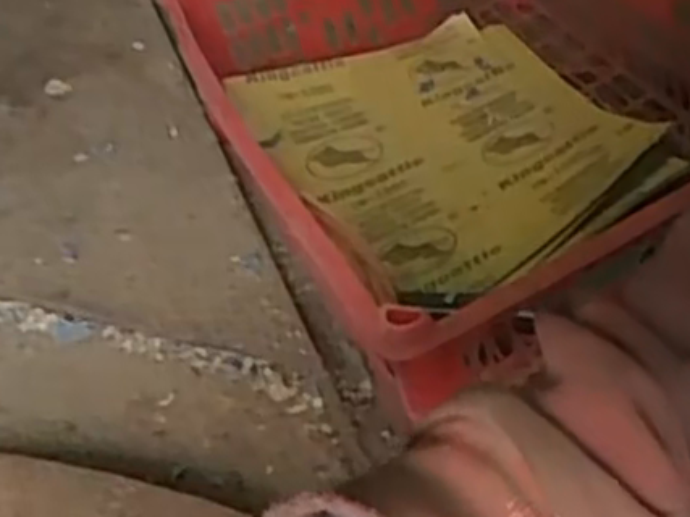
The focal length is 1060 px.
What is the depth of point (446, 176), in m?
0.783
